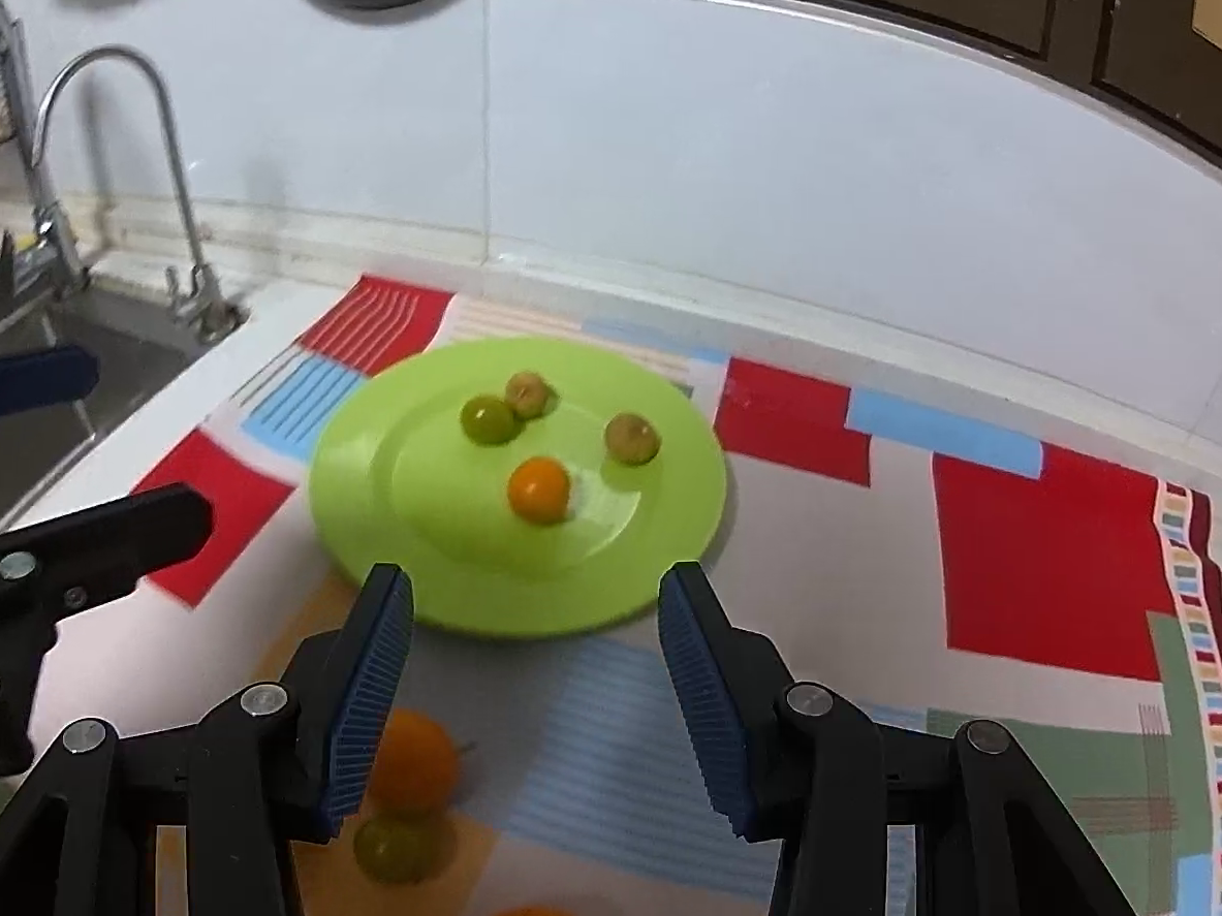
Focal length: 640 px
Q1. Suppose someone pokes the green fruit at (397, 850) so it slides right in the picture; does it go toward the centre or away from the centre of the frame?
A1. Toward the centre.

Q2. If the green fruit at (397, 850) and the light green plate at (402, 491) were each laid flat in a case, which would need the shorter case, the green fruit at (397, 850) or the light green plate at (402, 491)?
A2. The green fruit.

